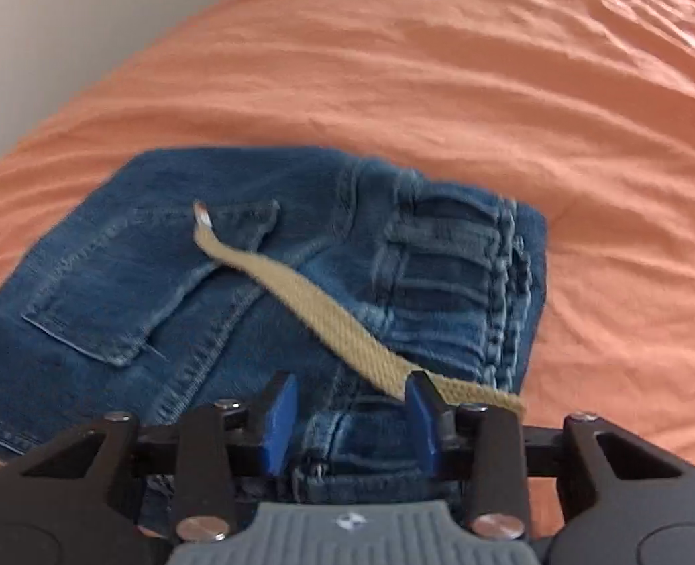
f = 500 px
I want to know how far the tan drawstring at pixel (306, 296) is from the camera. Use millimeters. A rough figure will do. 215 mm.
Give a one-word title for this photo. Denim
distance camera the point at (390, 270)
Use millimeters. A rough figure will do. 227 mm.
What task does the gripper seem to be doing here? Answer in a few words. Handling or folding denim clothing
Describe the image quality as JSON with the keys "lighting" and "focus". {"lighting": "soft and fairly even", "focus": "slightly soft"}
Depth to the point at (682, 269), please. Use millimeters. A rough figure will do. 234 mm.
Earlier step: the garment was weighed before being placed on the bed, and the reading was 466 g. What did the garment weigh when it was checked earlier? The garment weighed 466 g.
